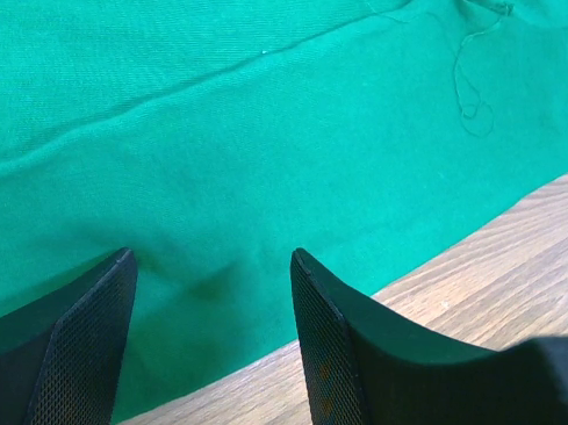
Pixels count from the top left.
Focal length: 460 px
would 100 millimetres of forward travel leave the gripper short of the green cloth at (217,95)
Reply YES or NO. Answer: NO
